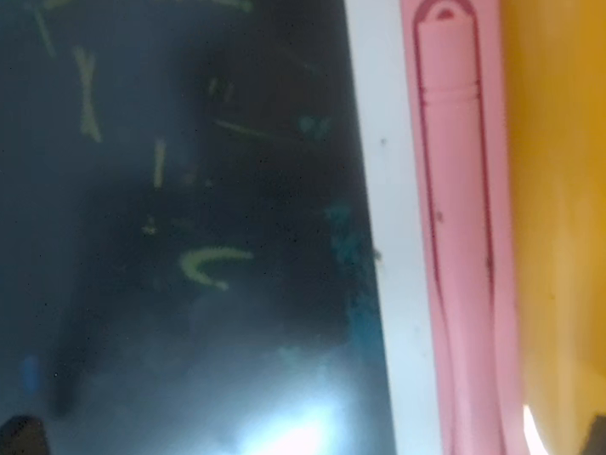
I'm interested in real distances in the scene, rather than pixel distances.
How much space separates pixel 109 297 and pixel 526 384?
0.072 meters

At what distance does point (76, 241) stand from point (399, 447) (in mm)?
64

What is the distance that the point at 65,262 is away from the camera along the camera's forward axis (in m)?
0.098

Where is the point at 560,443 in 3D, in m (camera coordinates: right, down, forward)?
(0.045, 0.034, 0.105)

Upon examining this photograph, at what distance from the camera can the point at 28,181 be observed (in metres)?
0.093

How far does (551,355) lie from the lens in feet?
0.330

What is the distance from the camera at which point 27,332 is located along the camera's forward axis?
0.103 meters

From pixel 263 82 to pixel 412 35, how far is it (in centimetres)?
2.4

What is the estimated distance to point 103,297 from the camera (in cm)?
9.9

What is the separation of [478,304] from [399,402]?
0.070 feet

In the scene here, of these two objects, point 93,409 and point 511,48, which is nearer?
point 511,48

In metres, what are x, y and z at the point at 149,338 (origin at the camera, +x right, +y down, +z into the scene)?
(-0.026, 0.016, 0.102)

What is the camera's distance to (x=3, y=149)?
91 mm

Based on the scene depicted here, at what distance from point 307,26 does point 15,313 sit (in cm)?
6.6

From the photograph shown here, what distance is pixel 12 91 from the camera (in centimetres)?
8.8

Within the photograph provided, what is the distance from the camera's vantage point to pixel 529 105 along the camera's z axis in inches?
3.45

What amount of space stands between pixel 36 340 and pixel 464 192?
0.075 metres

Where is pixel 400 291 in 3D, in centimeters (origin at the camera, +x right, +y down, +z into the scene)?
(1.6, 0.9, 9.7)

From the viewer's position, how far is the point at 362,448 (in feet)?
0.353

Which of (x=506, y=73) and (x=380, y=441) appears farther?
(x=380, y=441)
